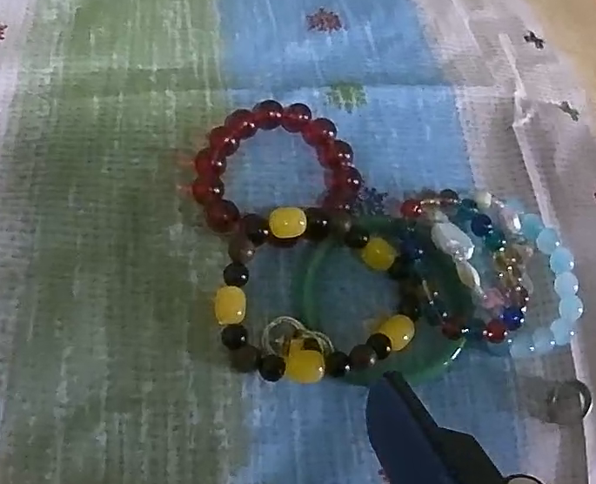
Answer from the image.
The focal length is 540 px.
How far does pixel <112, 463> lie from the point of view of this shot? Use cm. 16 cm.
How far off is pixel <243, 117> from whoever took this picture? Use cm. It's 24 cm away.
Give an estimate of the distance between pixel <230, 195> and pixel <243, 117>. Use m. ~0.04 m
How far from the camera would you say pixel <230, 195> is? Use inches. 9 in from the camera.
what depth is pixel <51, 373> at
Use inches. Around 7 in.
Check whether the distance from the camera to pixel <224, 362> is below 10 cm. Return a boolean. False
